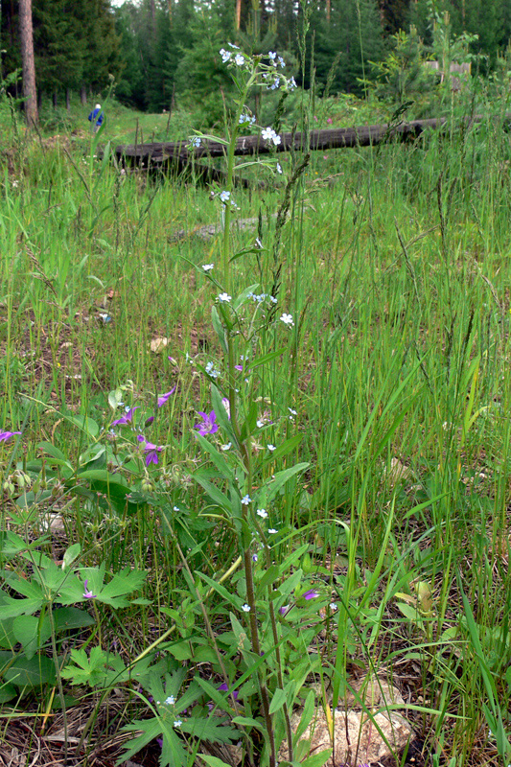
**Please tell me the depth of the green leaf at <32, 633> as seen from the camera.**
73 centimetres

**What's the range from the camera to pixel <191, 559>?**
86 centimetres

**Need the closer of the palmate green leaf at <111, 588> and pixel <225, 326> to the camera.**
Pixel <225, 326>

**i need the depth for pixel <419, 609>**
85 centimetres

**please estimate depth for pixel <144, 534>**
89 centimetres

